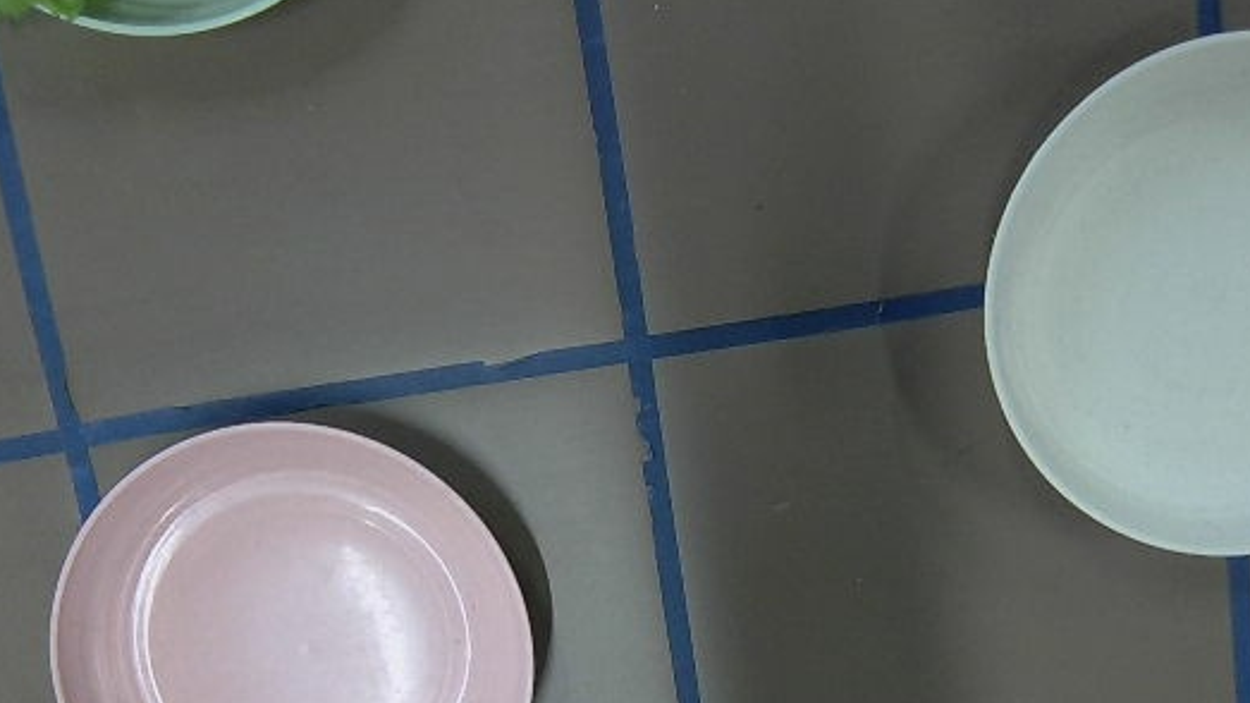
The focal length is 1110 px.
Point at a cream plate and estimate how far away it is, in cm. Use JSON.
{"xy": [1193, 295], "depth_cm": 45.4}
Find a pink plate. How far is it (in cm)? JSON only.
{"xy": [295, 651], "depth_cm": 48.9}
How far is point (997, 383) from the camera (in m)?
0.443
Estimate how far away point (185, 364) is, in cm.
47.1
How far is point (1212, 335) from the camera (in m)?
0.456
